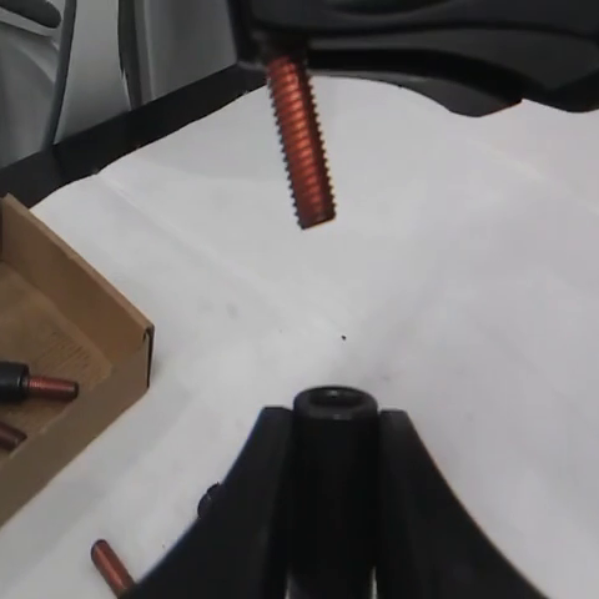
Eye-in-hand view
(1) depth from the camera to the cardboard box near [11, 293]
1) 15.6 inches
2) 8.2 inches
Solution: 1
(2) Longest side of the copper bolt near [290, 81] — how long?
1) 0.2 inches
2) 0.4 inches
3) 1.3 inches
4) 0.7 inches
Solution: 3
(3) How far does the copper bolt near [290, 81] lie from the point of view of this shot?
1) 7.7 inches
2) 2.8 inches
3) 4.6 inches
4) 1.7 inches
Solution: 3
